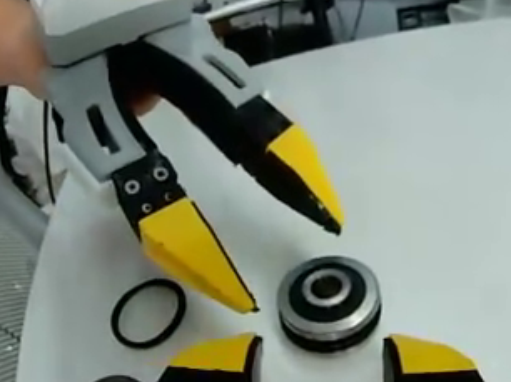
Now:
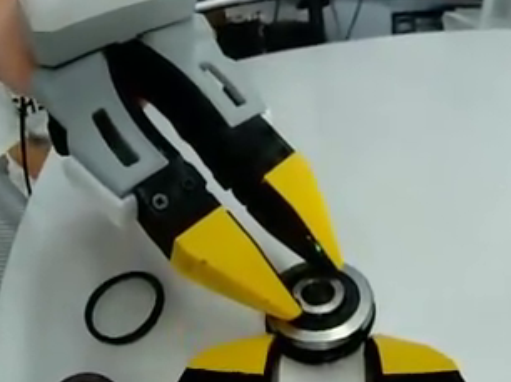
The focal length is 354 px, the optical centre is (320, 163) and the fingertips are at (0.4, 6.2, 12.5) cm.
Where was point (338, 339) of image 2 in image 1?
[346, 329]
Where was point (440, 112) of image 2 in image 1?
[444, 106]
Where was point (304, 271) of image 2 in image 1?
[315, 266]
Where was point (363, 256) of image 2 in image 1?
[369, 248]
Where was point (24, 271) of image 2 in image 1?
[50, 280]
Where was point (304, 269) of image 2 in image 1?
[315, 264]
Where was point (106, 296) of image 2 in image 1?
[130, 303]
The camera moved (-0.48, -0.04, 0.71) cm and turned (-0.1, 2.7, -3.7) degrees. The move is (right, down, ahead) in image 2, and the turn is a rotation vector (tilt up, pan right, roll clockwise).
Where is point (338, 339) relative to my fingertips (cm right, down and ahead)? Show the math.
In image 1: (346, 329)
Lens distortion: too large to triangulate
Depth ≈ 11.2 cm
Right of the camera ≈ 0.6 cm
Down from the camera ≈ 6.1 cm
Offset = (right, down, depth) - fingertips = (0.6, 6.1, 11.2) - (0.4, 6.2, 12.5) = (0.2, -0.1, -1.3) cm
Between the fingers? yes
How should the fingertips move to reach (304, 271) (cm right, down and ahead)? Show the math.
In image 1: (315, 266)
Lens distortion: too large to triangulate
Depth ≈ 13.6 cm
Right of the camera ≈ -0.6 cm
Down from the camera ≈ 4.3 cm
Offset = (right, down, depth) - fingertips = (-0.6, 4.3, 13.6) - (0.4, 6.2, 12.5) = (-1.0, -1.9, 1.1) cm
Between the fingers? no
